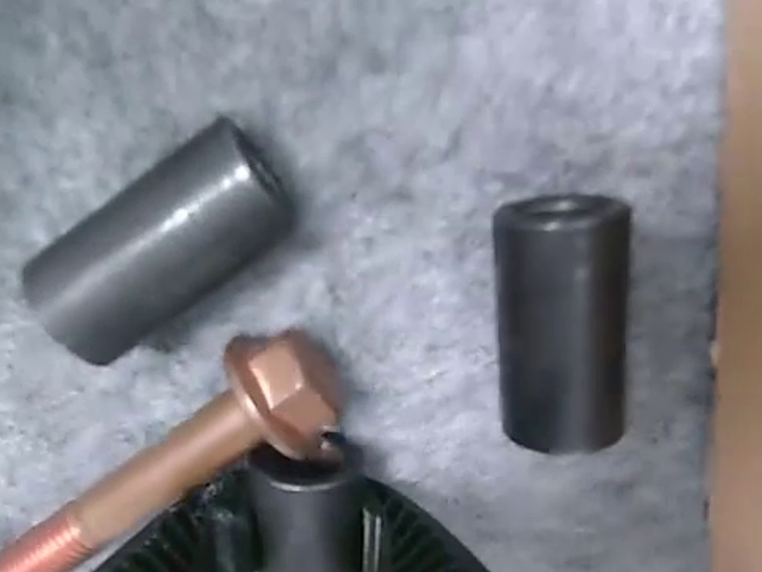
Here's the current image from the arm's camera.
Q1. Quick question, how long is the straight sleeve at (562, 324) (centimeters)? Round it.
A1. 4 centimetres.

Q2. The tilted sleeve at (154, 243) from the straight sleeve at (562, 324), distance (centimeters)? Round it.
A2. 5 centimetres.

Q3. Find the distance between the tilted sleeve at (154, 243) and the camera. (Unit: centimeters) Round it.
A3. 9 centimetres.

